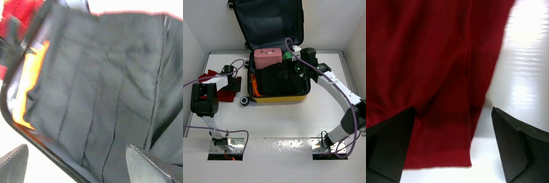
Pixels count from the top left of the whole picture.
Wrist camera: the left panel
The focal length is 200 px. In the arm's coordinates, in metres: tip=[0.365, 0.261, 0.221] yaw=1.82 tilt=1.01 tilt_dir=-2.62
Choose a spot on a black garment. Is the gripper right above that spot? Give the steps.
Black garment: pixel (107, 97)
Going straight down, the gripper lands at: (112, 143)
Error right in the picture ≈ -0.005 m
Error up in the picture ≈ 0.061 m
Picture right, in the arm's axes = (cos(yaw), sin(yaw)) = (cos(1.82), sin(1.82)) = (-0.247, 0.969)
Picture up, in the arm's axes = (-sin(yaw), cos(yaw)) = (-0.969, -0.247)
Move = error right * picture right + error up * picture up = -0.005 * (-0.247, 0.969) + 0.061 * (-0.969, -0.247) = (-0.058, -0.020) m
New position = tip + move = (0.365, 0.261) + (-0.058, -0.020) = (0.307, 0.241) m
Distance to move = sqrt((-0.058)^2 + (-0.020)^2) = 0.061 m
Lined up (within 0.02 m)? 0.061 >= 0.02, so no
